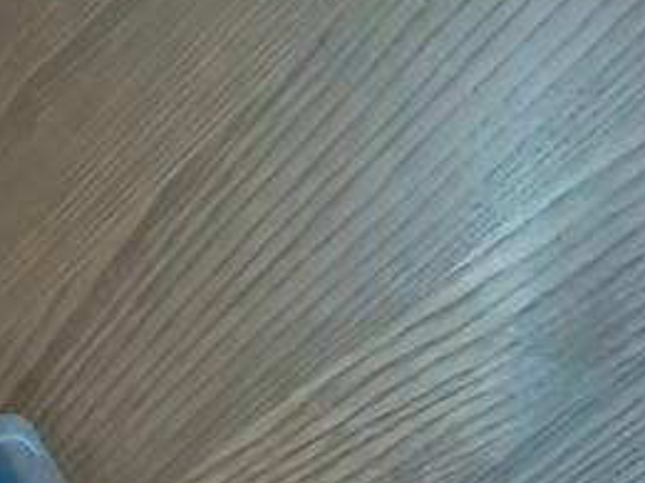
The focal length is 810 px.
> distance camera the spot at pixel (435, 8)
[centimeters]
34.3
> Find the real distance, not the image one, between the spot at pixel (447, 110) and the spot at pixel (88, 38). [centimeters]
19.5
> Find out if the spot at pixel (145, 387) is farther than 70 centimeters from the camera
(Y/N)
N
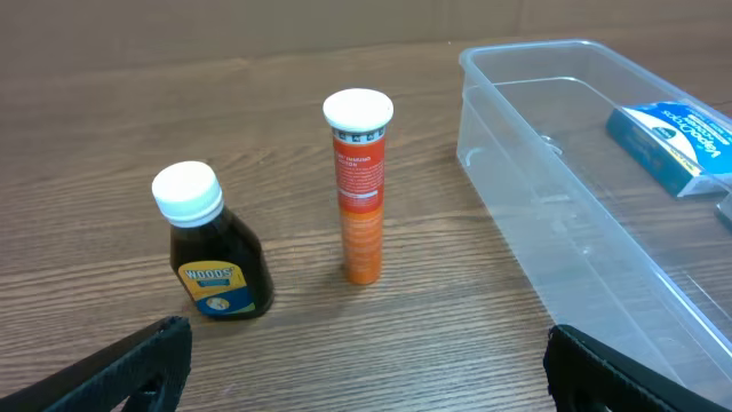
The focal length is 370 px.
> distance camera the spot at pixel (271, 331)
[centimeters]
24.4
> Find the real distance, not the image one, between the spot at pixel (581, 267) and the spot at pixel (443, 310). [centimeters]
9.0
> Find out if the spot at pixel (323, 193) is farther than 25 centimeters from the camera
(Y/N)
Y
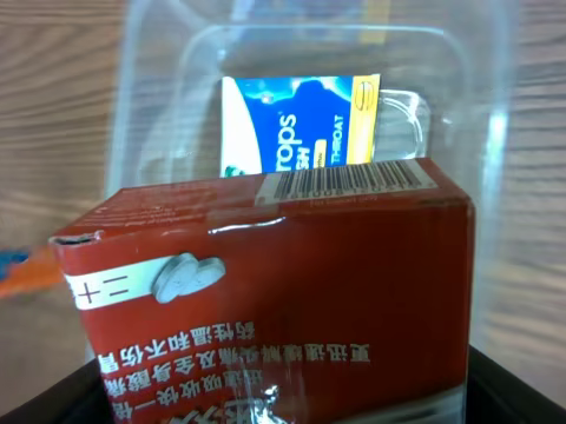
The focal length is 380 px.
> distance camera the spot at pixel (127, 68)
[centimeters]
25.4
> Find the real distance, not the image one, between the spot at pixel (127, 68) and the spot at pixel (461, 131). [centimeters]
21.1
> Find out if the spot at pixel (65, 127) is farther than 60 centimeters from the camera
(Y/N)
N
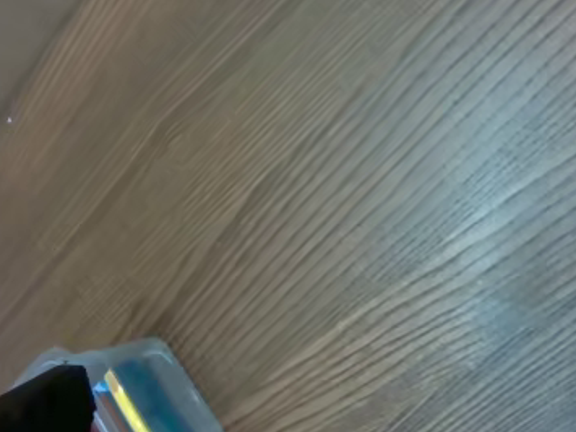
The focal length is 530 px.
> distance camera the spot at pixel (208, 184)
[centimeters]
42.7
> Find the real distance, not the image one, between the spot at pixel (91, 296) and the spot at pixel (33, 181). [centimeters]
13.1
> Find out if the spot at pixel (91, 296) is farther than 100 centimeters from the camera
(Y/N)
N
